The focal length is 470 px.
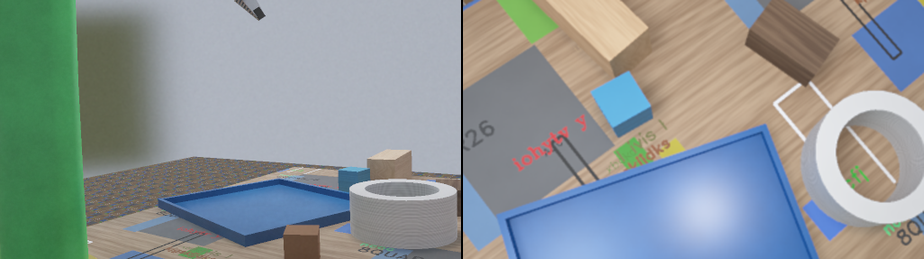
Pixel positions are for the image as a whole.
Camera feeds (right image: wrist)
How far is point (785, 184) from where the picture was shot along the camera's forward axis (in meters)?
0.390

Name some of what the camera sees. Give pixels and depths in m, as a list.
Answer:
- block [622,104]: 0.381 m

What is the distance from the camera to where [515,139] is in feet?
1.334

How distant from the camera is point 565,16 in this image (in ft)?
1.265

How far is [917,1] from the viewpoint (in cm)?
45.4

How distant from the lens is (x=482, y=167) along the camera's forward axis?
1.312ft

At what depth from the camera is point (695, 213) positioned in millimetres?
391

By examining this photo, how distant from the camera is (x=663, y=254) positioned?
1.253 ft

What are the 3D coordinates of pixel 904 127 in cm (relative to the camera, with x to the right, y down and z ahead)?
(17.7, -0.2, 38.1)

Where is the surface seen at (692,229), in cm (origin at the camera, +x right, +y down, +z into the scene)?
(0.0, 8.2, 38.8)

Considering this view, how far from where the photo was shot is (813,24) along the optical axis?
40.8cm
